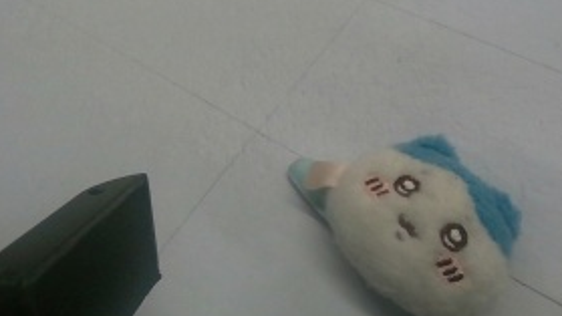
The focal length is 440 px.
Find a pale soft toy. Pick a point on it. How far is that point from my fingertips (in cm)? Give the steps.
Where the fingertips would meet: at (360, 188), depth ≈ 11.2 cm
Pale soft toy: at (422, 222), depth ≈ 13.3 cm
Forward = object depth − fingertip depth = 13.3 − 11.2 = 2.1 cm
Right of the fingertips ≈ 2.1 cm
Down from the fingertips ≈ 1.2 cm
Straight-line distance = √(forward² + right² + down²) = √(2.1² + 2.1² + 1.2²) = 3.2 cm
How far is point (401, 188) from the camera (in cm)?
14.0
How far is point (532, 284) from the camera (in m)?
0.155
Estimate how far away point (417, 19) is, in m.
0.215
